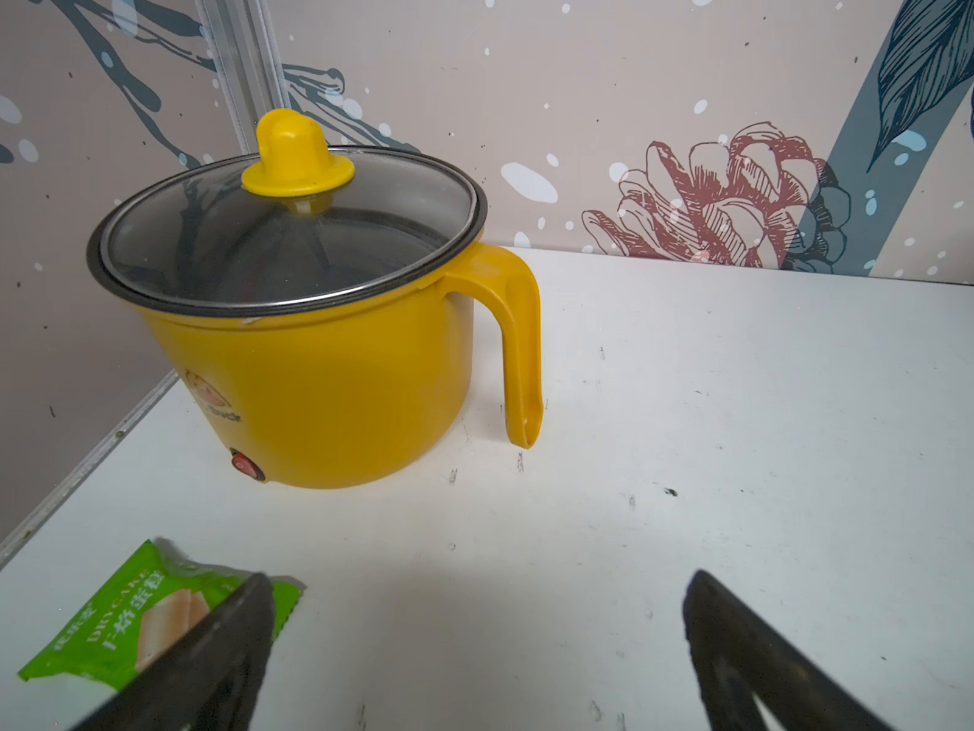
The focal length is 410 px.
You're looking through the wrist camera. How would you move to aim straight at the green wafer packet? Left: 0.134 meters, down: 0.074 meters
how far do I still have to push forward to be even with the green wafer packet 0.050 meters
